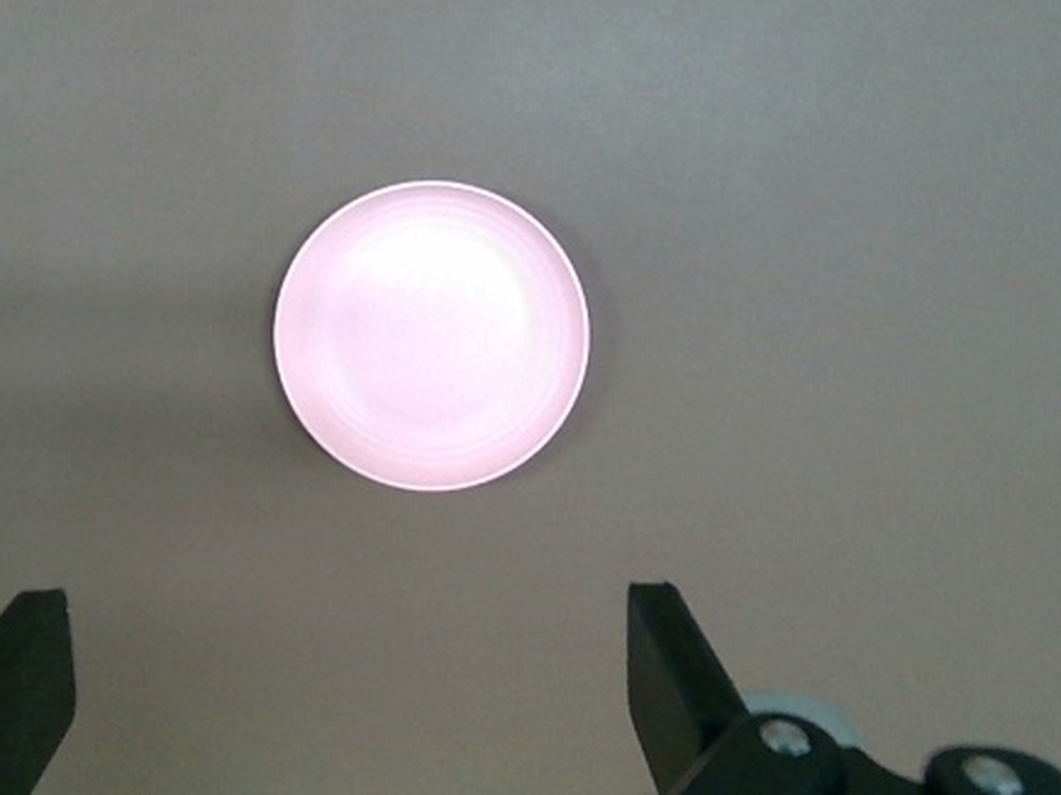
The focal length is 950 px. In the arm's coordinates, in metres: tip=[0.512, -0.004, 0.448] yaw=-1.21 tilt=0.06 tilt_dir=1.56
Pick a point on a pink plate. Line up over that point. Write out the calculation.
Pink plate: pixel (432, 306)
Spot straight below the gripper: (430, 291)
Gap right in the picture ≈ 0.002 m
Gap up in the picture ≈ -0.009 m
Picture right, in the arm's axes = (cos(yaw), sin(yaw)) = (cos(-1.21), sin(-1.21)) = (0.353, -0.936)
Picture up, in the arm's axes = (-sin(yaw), cos(yaw)) = (0.936, 0.353)
Move = gap right × picture right + gap up × picture up = 0.002 × (0.353, -0.936) + (-0.009) × (0.936, 0.353) = (-0.008, -0.005) m
New position = tip + move = (0.512, -0.004) + (-0.008, -0.005) = (0.504, -0.009) m
Length of the move = √((-0.008)² + (-0.005)²) = 0.009 m
Already lined up (within 0.02 m)? 0.009 < 0.02, so yes
